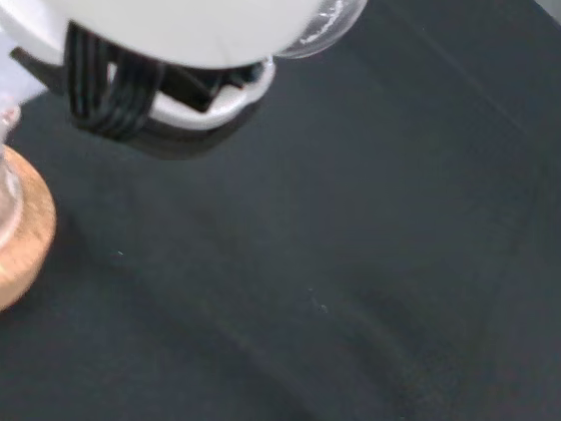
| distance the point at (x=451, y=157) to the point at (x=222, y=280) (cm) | 26 |
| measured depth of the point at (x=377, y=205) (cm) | 43 |
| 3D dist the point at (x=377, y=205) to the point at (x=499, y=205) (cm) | 14 |
